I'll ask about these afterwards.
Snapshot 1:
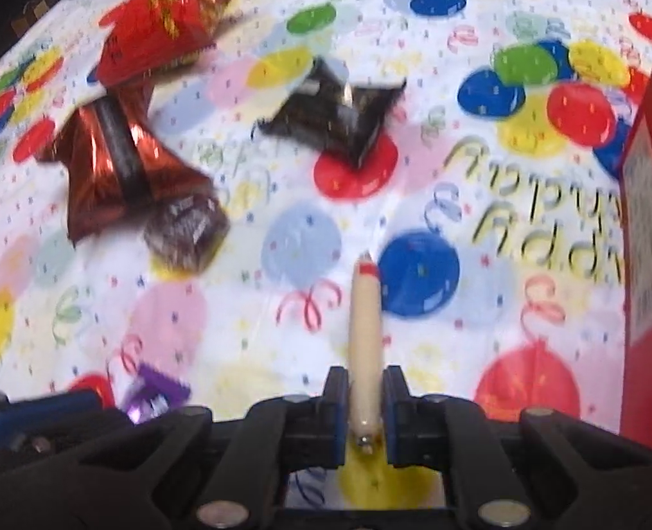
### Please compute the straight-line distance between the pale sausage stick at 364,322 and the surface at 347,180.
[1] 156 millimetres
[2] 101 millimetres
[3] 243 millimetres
[2] 101 millimetres

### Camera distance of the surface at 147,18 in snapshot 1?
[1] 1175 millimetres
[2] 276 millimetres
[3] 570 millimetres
[2] 276 millimetres

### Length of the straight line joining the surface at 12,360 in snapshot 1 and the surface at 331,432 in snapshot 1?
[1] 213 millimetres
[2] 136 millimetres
[1] 213 millimetres

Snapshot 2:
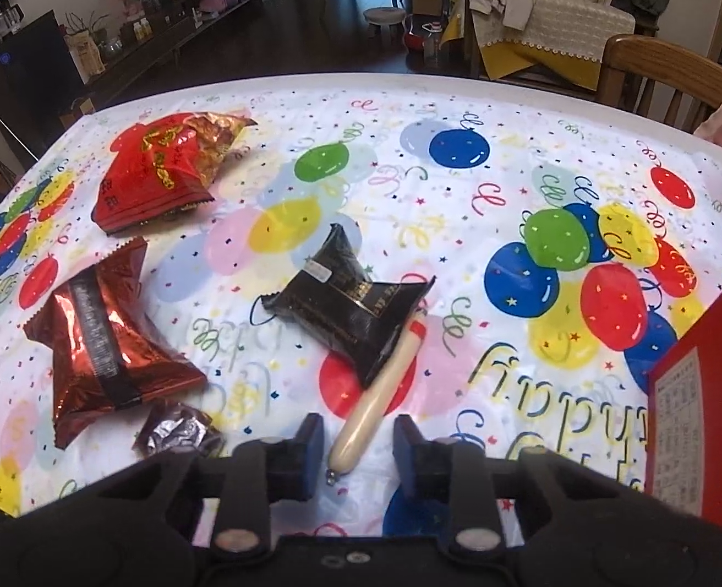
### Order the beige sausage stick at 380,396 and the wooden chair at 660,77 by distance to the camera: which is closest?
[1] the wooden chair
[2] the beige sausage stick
[2] the beige sausage stick

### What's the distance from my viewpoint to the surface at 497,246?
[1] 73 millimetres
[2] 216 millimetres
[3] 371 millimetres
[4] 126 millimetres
[2] 216 millimetres

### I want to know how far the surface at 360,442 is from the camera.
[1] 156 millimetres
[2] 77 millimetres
[1] 156 millimetres

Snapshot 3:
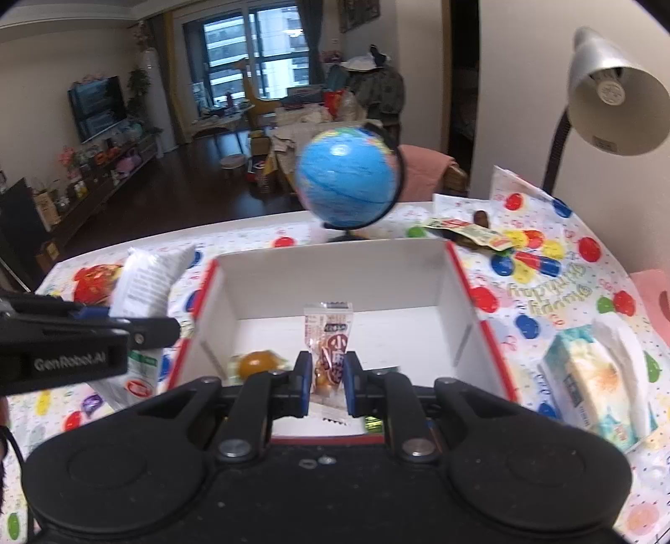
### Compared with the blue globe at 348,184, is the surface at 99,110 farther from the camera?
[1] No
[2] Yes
[2] Yes

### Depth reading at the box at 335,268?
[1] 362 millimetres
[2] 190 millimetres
[1] 362 millimetres

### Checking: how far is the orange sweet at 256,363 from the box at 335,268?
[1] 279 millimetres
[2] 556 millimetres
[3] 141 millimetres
[3] 141 millimetres

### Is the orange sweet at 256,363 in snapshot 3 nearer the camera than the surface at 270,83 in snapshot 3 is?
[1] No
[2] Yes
[2] Yes

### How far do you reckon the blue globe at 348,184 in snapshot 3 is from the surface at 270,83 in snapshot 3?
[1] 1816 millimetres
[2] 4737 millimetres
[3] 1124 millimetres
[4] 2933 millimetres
[2] 4737 millimetres

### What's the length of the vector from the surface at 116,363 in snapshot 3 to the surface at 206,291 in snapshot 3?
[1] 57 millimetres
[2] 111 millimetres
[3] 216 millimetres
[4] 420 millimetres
[3] 216 millimetres

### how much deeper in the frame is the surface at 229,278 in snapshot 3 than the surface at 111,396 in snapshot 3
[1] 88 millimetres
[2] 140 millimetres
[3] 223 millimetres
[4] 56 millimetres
[3] 223 millimetres

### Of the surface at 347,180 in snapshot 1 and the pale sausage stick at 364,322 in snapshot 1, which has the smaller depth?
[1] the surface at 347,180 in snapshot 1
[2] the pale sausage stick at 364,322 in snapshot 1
[2] the pale sausage stick at 364,322 in snapshot 1

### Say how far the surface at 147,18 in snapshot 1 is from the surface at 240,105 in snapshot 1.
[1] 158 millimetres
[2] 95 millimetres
[2] 95 millimetres

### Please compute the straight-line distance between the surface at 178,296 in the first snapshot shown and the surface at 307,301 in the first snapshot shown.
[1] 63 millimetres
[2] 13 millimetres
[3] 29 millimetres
[1] 63 millimetres

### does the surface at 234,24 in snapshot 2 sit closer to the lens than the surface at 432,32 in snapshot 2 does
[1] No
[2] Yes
[1] No

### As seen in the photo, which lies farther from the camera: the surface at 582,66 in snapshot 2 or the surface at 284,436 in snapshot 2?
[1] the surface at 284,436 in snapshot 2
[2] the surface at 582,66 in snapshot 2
[2] the surface at 582,66 in snapshot 2

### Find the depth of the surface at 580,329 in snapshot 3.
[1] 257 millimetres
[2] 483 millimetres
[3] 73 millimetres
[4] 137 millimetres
[1] 257 millimetres

